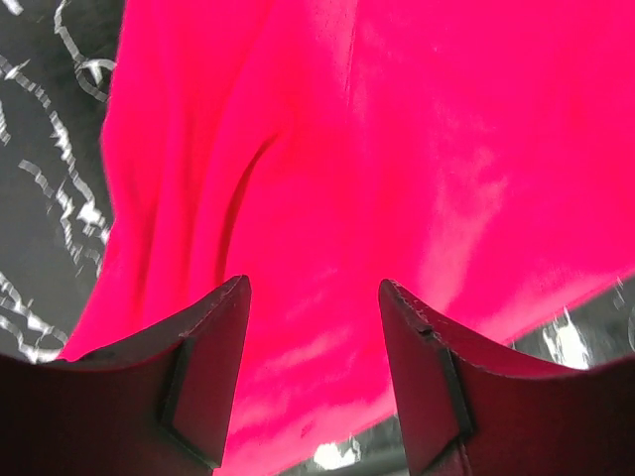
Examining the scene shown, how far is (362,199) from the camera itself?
7.31 inches

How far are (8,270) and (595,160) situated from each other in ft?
0.953

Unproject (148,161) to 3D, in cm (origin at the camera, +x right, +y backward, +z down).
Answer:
(-7.6, -17.0, -3.6)

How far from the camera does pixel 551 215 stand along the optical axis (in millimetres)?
175

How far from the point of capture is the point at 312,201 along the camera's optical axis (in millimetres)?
187

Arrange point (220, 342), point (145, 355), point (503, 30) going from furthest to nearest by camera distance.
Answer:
point (503, 30), point (220, 342), point (145, 355)

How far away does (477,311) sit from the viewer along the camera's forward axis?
7.17 inches

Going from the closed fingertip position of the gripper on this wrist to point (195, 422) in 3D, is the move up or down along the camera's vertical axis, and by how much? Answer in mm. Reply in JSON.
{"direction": "down", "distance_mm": 23}

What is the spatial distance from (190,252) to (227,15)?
105 mm

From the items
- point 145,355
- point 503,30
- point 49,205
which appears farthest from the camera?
point 49,205

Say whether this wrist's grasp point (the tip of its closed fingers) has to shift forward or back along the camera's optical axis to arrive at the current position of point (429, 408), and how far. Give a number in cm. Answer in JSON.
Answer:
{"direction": "back", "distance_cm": 6.1}

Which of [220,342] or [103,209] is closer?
[220,342]

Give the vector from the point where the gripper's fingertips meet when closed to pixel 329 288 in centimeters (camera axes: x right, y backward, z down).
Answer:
(0.7, -4.9, 0.4)

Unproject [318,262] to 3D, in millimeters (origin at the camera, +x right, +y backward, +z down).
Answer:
(0, -194, 10)

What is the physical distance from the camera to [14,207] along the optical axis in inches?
7.48

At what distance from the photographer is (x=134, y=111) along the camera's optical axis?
0.165m

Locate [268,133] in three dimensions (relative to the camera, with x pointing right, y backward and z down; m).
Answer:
(-0.022, -0.172, -0.048)

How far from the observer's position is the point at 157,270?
18.2 cm

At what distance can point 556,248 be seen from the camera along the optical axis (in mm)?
173

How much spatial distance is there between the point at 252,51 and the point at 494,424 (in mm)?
163

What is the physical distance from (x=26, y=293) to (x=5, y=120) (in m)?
0.088

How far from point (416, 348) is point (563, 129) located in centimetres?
13.7

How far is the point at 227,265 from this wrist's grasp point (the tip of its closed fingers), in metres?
0.063

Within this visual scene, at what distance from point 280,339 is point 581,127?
0.176 meters

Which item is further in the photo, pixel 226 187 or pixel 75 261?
pixel 75 261

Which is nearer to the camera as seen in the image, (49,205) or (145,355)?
(145,355)

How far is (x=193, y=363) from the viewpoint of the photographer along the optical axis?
0.287ft
